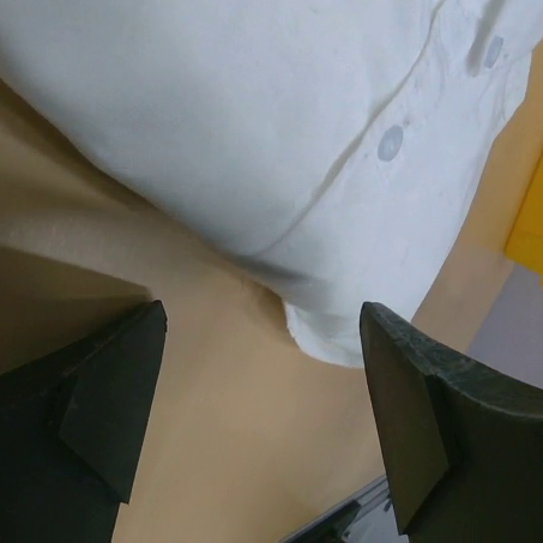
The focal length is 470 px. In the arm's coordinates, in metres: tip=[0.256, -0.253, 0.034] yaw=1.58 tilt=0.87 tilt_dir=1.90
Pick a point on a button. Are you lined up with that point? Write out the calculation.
Button: pixel (388, 148)
Spot straight below the gripper: (204, 277)
Gap right in the picture ≈ 0.051 m
Gap up in the picture ≈ 0.042 m
Picture right, in the arm's axes = (cos(yaw), sin(yaw)) = (cos(1.58), sin(1.58)) = (-0.009, 1.000)
Picture up, in the arm's axes = (-sin(yaw), cos(yaw)) = (-1.000, -0.009)
Move = gap right × picture right + gap up × picture up = 0.051 × (-0.009, 1.000) + 0.042 × (-1.000, -0.009) = (-0.042, 0.051) m
New position = tip + move = (0.256, -0.253) + (-0.042, 0.051) = (0.214, -0.202) m
Length of the move = √((-0.042)² + 0.051²) = 0.066 m
Lined up (within 0.02 m)? 0.066 ≥ 0.02, so no
